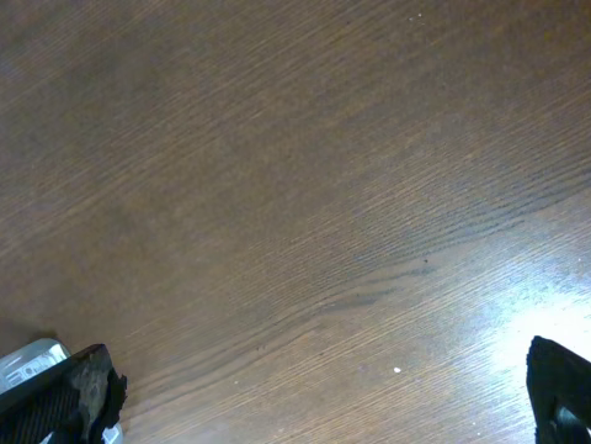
- How much is the distance from the surface at (265, 387) to the surface at (559, 210), in inches? Round it.
- About 11 inches
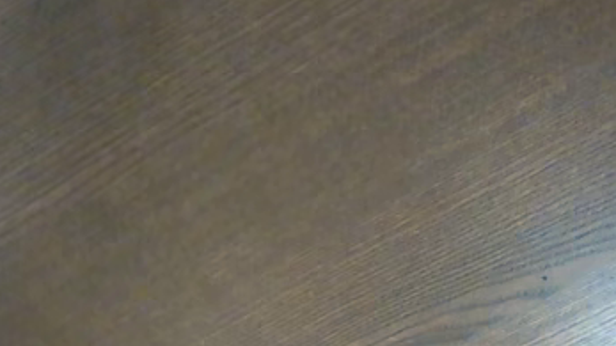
- How much is the distance from the surface at (439, 98) to the surface at (545, 181), in inches? Round it.
- About 3 inches
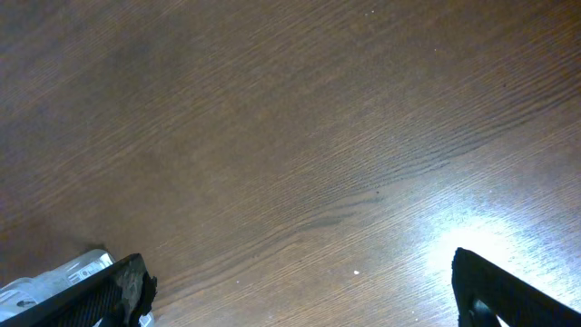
- How much is the distance from the surface at (152, 13) to the surface at (501, 277), in inches? Round it.
- About 14 inches
